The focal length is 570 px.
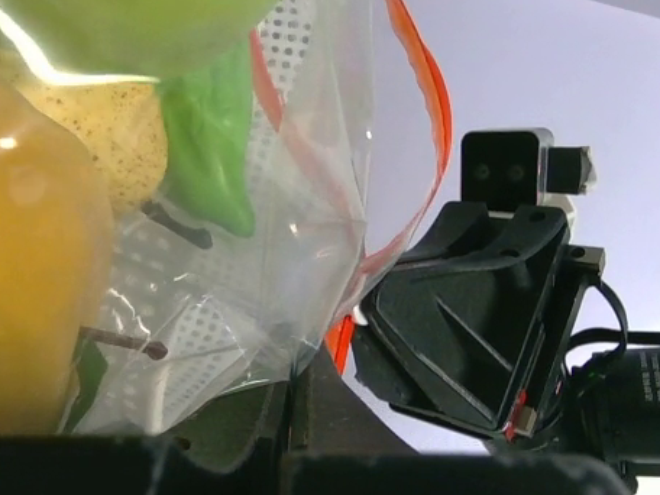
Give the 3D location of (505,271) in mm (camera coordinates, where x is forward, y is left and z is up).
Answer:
(223, -69, -10)

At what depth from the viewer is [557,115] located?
33.12 inches

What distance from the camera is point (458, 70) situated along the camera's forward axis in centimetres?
85.6

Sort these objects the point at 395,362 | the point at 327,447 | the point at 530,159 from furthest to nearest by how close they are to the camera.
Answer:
the point at 530,159 > the point at 395,362 > the point at 327,447

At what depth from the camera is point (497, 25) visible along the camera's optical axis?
860mm

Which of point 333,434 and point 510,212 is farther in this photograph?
point 510,212

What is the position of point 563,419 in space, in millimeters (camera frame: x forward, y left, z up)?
(282, -118, -87)

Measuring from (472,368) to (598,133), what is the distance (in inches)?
29.18

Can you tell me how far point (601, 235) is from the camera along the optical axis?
0.821 metres

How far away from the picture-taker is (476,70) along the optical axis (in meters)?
0.854

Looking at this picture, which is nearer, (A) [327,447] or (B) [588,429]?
(A) [327,447]

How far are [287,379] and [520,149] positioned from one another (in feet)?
0.709

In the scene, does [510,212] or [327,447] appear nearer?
[327,447]

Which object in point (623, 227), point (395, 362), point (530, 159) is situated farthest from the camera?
point (623, 227)

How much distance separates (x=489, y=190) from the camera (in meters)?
0.294

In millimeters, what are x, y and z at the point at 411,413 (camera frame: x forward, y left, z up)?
(233, -34, -69)

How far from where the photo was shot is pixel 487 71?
85.3cm

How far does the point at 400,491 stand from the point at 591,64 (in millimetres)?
942

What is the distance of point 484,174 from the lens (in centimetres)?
29.4

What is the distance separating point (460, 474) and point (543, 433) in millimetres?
277

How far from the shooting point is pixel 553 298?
241mm

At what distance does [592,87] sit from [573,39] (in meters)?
0.077
